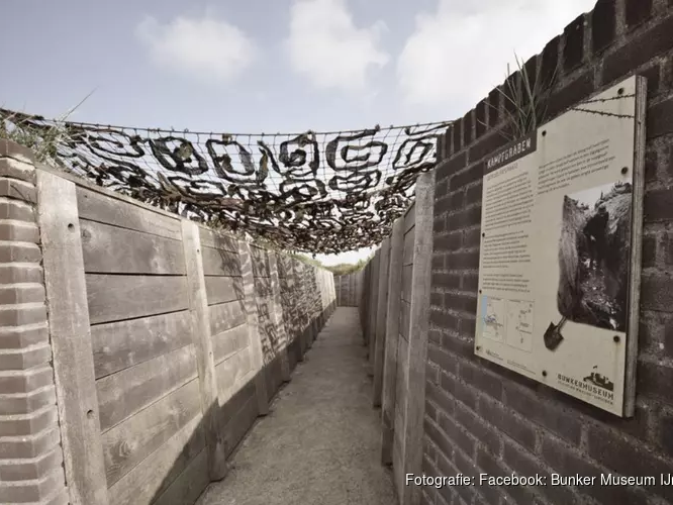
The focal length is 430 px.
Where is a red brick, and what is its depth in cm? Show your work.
Position in the image: (544, 413)
Endpoints: (504, 390), (579, 434)
Size in pixels = sqrt((579 - 504)**2 + (434 - 390)**2) = 87 px
Actual size ~ 17.0 cm
Depth = focal length * actual size / size in pixels = 430 * 17.0 / 87 = 84.0 cm
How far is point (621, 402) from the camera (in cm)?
65.5
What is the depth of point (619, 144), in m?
0.683
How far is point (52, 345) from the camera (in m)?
1.084
